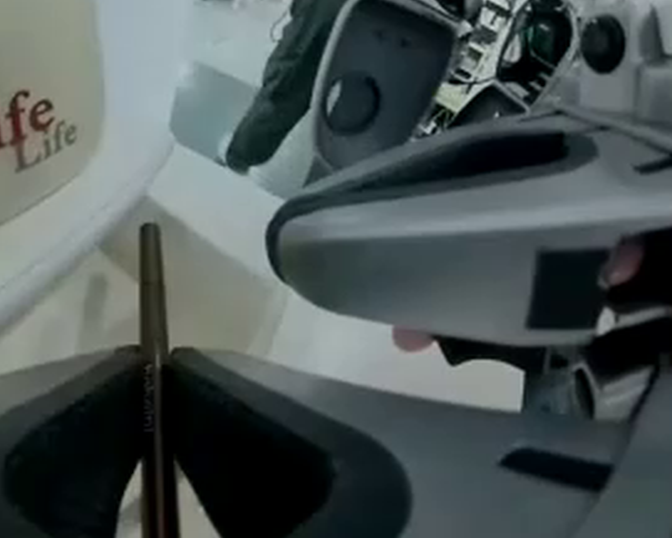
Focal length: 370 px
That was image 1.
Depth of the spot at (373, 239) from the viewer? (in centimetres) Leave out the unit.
8.7
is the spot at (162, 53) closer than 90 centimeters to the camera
yes
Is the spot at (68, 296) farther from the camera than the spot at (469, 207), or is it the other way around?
spot at (68, 296)
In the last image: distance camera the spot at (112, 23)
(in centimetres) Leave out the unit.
24.8
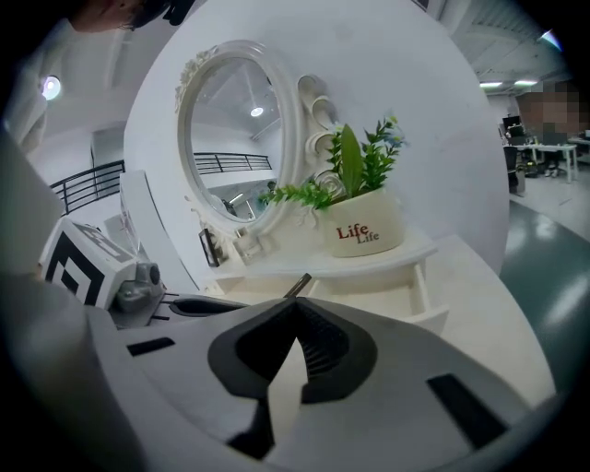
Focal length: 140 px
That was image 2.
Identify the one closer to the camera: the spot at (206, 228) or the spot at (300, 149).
spot at (300, 149)
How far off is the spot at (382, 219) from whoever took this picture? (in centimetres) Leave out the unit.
15.3
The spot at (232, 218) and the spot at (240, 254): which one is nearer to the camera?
spot at (240, 254)
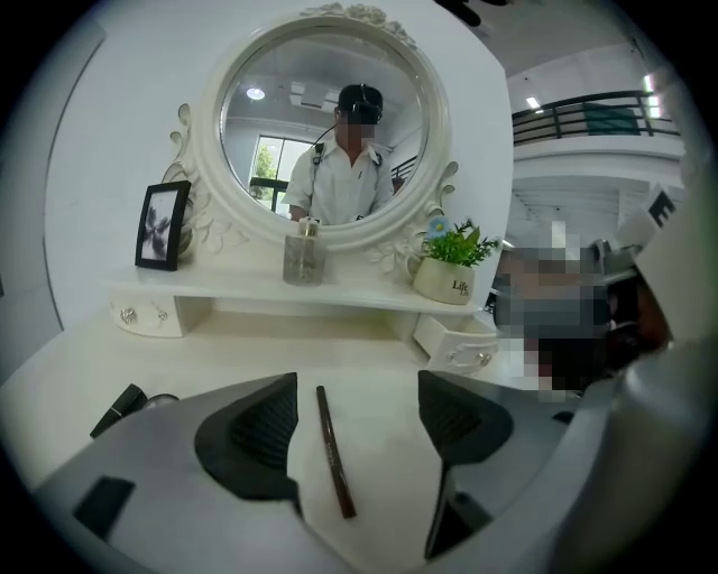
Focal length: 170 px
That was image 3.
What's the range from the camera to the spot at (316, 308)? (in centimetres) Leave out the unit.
34.8
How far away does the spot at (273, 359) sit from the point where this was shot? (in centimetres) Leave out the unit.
21.4
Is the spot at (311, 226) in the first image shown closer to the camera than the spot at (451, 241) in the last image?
yes
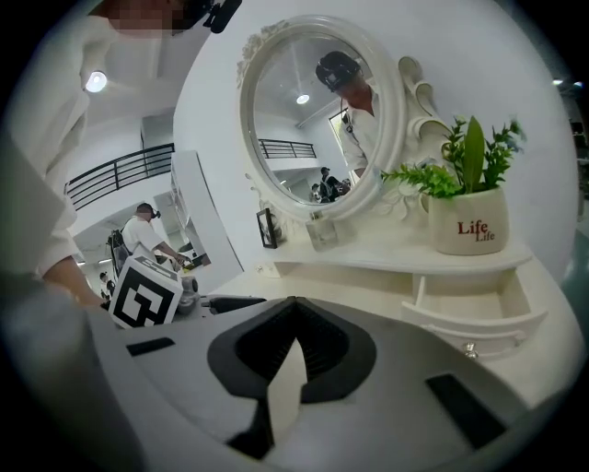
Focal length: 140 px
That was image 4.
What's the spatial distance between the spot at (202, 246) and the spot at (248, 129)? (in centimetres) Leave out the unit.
112.1
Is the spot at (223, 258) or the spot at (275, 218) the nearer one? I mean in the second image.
spot at (275, 218)
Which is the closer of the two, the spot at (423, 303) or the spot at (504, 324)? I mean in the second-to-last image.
spot at (504, 324)
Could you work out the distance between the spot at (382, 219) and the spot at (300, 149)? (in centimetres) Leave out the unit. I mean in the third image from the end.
20.4
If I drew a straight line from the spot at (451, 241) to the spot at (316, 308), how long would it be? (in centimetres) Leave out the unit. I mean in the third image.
29.0
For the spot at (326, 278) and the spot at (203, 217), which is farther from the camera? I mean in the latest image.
spot at (203, 217)
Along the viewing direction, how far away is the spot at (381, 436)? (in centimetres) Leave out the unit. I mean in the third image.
13.8
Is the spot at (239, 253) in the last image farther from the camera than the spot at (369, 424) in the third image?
yes
